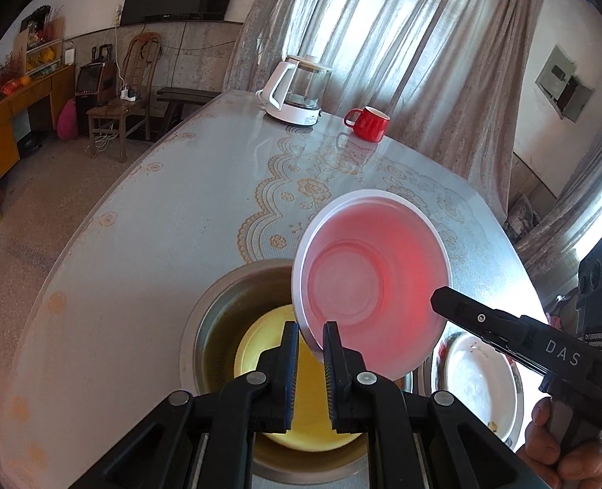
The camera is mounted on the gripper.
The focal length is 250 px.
Measured from the camera, the farther of the spot at (158, 267) and the spot at (232, 104) is the spot at (232, 104).
The depth of the spot at (367, 398) is 7 centimeters.
Of the pair the spot at (152, 305) and the spot at (467, 243), the one farther out is the spot at (467, 243).
In camera coordinates, the spot at (496, 237) has a depth of 58 centimeters.
